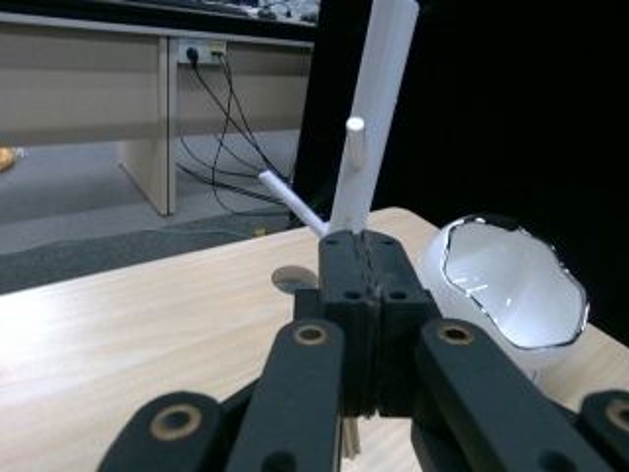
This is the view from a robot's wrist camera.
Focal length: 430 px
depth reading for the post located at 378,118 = 19.1 cm
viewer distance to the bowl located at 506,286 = 37.9 cm
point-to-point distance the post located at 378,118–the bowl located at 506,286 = 25.6 cm
